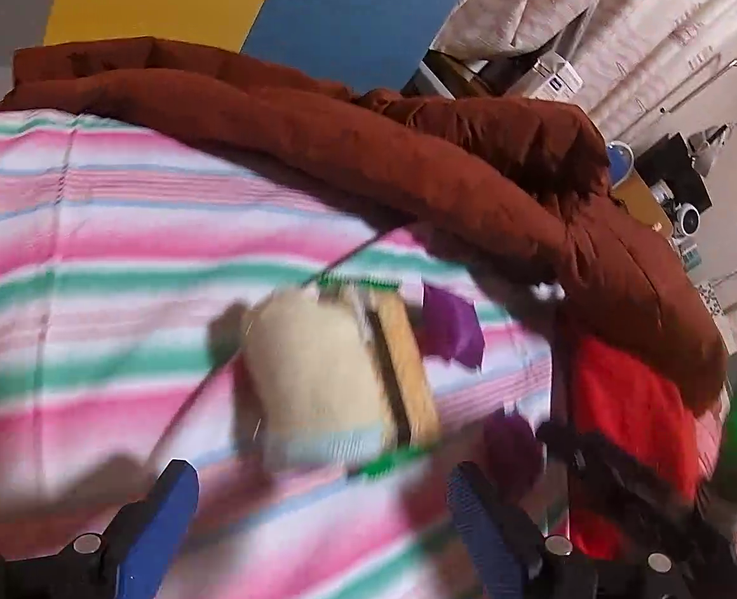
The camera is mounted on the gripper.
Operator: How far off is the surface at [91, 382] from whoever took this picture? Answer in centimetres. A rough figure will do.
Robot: 12 cm
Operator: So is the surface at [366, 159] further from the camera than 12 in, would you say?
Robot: No
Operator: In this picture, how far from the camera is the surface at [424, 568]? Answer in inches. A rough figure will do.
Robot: 7 in
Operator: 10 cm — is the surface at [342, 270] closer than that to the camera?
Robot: No
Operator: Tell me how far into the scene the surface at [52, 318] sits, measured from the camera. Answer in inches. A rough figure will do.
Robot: 5 in
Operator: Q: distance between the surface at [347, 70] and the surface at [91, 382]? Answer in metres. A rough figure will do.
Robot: 0.77 m
